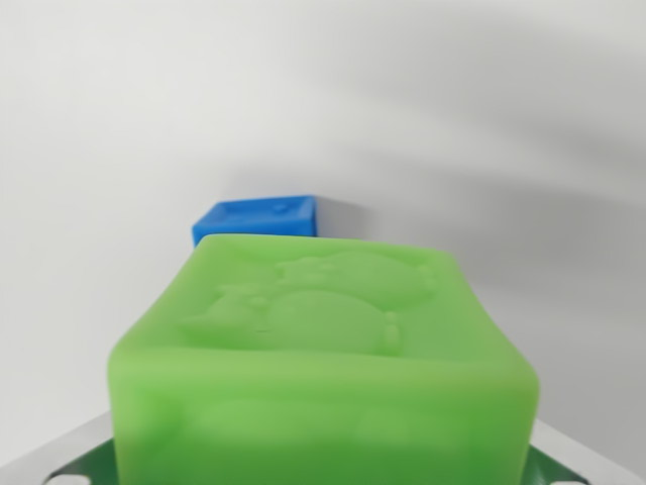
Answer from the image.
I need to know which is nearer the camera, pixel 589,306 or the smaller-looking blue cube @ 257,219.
the smaller-looking blue cube @ 257,219
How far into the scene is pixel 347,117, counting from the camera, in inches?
Approximately 10.5 inches.
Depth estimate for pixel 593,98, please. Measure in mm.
I'd estimate 260 millimetres.
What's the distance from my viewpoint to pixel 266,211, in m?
Looks like 0.262 metres.
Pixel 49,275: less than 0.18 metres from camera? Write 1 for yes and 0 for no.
0
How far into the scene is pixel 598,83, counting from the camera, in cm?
Roughly 25.8 centimetres from the viewpoint.
